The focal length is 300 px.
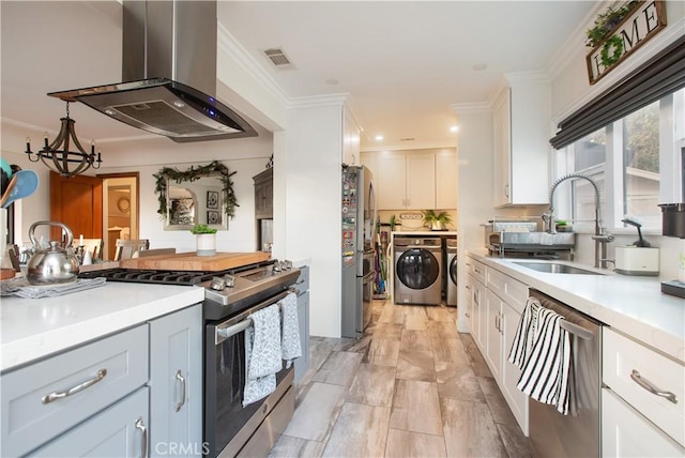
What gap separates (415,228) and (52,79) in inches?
192

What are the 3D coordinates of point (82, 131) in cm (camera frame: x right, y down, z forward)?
(-374, -141, 432)

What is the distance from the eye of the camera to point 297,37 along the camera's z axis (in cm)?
217

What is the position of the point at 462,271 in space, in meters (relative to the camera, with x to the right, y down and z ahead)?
(1.36, 0.48, 3.38)

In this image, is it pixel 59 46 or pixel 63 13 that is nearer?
pixel 63 13

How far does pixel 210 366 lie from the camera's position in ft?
3.56

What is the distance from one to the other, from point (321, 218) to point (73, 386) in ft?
8.59

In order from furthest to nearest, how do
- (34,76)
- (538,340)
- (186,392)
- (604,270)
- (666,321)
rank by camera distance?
1. (34,76)
2. (604,270)
3. (538,340)
4. (186,392)
5. (666,321)

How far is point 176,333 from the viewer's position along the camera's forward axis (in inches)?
37.9

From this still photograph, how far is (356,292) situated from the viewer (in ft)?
10.3

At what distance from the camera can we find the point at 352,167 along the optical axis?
3.20m

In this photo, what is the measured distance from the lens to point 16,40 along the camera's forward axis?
214cm

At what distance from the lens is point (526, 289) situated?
5.03 ft

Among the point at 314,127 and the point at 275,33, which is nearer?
the point at 275,33

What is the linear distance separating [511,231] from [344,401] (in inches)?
69.1

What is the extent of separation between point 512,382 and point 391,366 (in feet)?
3.22

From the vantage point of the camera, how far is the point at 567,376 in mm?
1102

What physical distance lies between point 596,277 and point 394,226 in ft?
12.6

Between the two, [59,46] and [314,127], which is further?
[314,127]

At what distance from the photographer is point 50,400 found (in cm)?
63

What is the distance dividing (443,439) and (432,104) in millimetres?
3093

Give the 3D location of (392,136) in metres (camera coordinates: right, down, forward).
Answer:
(0.76, -1.41, 4.58)

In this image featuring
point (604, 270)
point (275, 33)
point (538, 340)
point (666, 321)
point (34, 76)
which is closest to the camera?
point (666, 321)
